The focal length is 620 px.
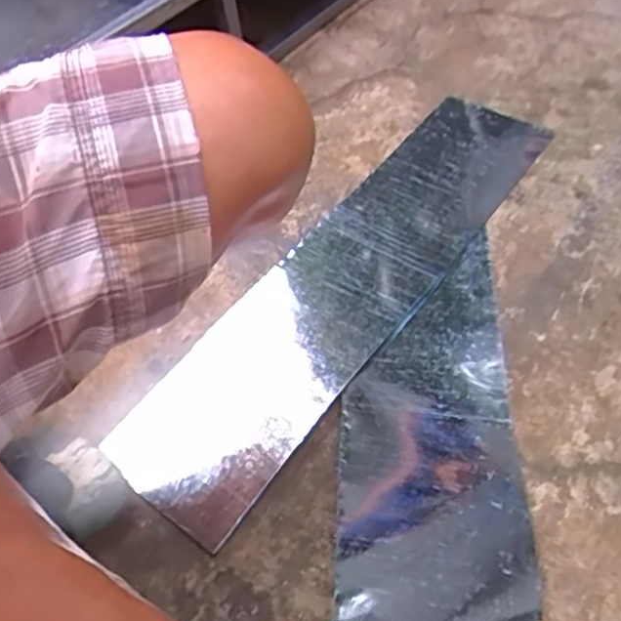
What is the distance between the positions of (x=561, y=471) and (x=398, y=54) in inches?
23.80

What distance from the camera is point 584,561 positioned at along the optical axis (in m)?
0.437

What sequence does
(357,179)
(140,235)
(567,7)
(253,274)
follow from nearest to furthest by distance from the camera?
(140,235)
(253,274)
(357,179)
(567,7)

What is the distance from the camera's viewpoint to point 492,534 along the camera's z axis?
1.409ft

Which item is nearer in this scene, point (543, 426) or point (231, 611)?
point (231, 611)

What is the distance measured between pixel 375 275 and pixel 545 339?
0.168 metres

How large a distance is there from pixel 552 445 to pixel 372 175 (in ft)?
1.195

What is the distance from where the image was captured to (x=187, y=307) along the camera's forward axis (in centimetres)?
61.8

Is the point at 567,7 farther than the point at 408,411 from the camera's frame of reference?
Yes

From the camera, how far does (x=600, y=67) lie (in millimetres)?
777

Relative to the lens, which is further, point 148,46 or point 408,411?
point 408,411

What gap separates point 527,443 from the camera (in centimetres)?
49.6

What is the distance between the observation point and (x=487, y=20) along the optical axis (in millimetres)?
874

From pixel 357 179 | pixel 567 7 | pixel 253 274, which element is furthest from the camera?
pixel 567 7

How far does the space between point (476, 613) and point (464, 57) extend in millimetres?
717

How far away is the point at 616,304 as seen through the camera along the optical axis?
22.31 inches

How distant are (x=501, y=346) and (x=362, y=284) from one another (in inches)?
5.62

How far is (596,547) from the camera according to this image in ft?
1.448

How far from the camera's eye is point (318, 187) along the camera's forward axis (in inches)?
27.80

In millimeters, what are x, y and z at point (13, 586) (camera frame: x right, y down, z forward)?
(-125, 116, 263)

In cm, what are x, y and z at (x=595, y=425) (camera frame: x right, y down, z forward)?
(23.0, 9.3, 49.8)

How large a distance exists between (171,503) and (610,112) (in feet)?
2.099

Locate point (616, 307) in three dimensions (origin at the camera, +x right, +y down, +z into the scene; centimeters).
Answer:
(28.0, -0.3, 56.5)
